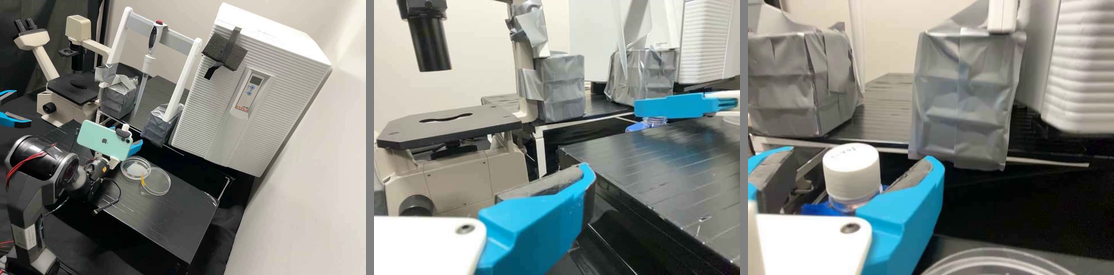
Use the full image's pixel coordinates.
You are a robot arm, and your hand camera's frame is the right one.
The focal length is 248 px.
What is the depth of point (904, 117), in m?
0.360
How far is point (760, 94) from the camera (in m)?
0.278
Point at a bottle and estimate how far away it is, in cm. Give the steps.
Position in the image: (851, 171)
Edge pixels: (825, 180), (880, 174)
Apparent size = sqrt((880 - 825)^2 + (180 - 174)^2) = 55 px
Physical size: about 3.8 cm
Distance from the camera = focal length * physical size / apparent size = 248 * 3.8 / 55 = 17.1 cm
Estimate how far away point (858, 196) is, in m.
0.173
